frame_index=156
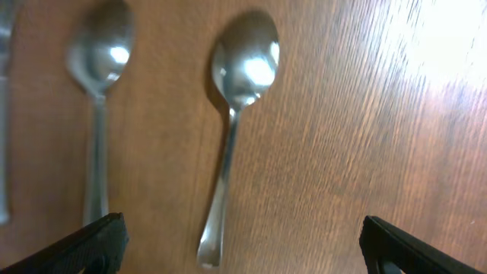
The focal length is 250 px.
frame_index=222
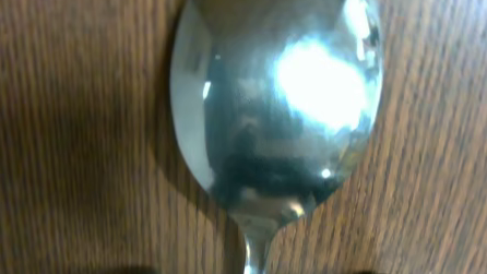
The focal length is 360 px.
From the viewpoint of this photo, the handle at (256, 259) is 0.090 m away.
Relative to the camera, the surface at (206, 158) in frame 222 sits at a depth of 0.080 m.
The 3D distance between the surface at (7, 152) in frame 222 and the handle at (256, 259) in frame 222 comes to 0.068 m.
